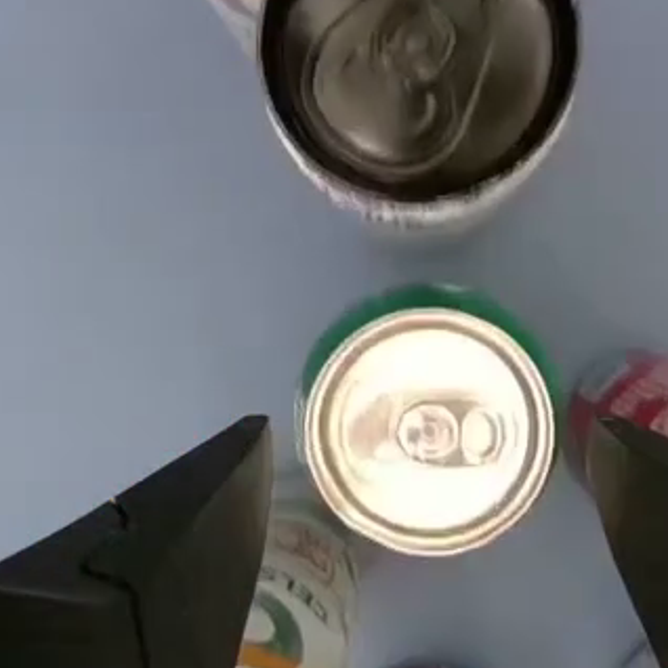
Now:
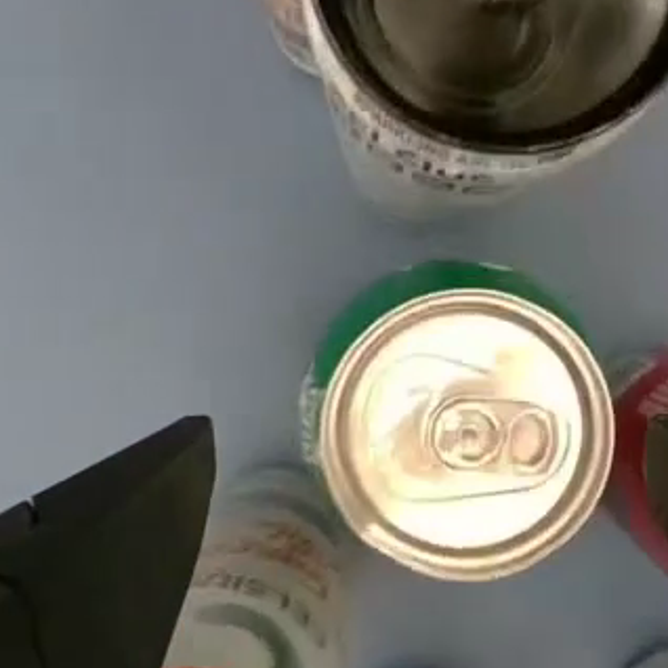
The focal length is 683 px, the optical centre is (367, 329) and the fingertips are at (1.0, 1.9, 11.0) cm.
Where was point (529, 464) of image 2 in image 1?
[482, 455]
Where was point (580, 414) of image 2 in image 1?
[526, 412]
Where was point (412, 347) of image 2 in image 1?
[379, 360]
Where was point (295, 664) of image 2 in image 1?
[296, 634]
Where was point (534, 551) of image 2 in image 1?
[491, 530]
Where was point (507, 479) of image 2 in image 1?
[464, 469]
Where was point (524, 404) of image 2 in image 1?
[475, 404]
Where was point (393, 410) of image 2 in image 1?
[365, 413]
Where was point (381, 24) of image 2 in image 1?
[321, 109]
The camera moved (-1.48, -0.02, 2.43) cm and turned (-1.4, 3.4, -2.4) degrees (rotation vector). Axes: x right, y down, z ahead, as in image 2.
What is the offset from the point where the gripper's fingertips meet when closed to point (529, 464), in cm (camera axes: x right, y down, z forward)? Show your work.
In image 1: (482, 455)
Lens distortion: small
With the camera's turn undone = (482, 455) rotated by (1.4, -3.4, 2.4) degrees = (435, 441)
Disparity in x = 435 − 529 = -94 px
Pixels from centre = 435 − 367 = 68 px
Depth = (focal length × move right − pixels from centre × move ahead) / disparity = (683 × (-1.48) − 68 × 2.43) / (-94) = (-1010.84 − 165.24) / (-94) = -1176.08 / (-94) = 12.5 cm
Right of the camera = (x − centre x) × depth / focal length = (529 − 367) × 12.5 / 683 = 3.0 cm
Down from the camera = (y − centre y) × depth / focal length = (464 − 329) × 12.5 / 683 = 2.5 cm
From the fingertips = (right, down, depth) − fingertips = (3.0, 2.5, 12.5) − (1.0, 1.9, 11.0) = (2.0, 0.6, 1.5) cm
Is that point where the fingertips would close? maybe
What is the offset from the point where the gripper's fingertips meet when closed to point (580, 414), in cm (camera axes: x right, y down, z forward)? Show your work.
In image 1: (526, 412)
Lens distortion: small
With the camera's turn undone = (526, 412) rotated by (1.4, -3.4, 2.4) degrees = (480, 400)
Disparity in x = 480 − 580 = -100 px
Pixels from centre = 480 − 367 = 113 px
Depth = (focal length × move right − pixels from centre × move ahead) / disparity = (683 × (-1.48) − 113 × 2.43) / (-100) = (-1010.84 − 274.59) / (-100) = -1285.43 / (-100) = 12.9 cm
Right of the camera = (x − centre x) × depth / focal length = (580 − 367) × 12.9 / 683 = 4.0 cm
Down from the camera = (y − centre y) × depth / focal length = (414 − 329) × 12.9 / 683 = 1.6 cm
From the fingertips = (right, down, depth) − fingertips = (4.0, 1.6, 12.9) − (1.0, 1.9, 11.0) = (3.0, -0.3, 1.9) cm
Is that point where the fingertips would close? no
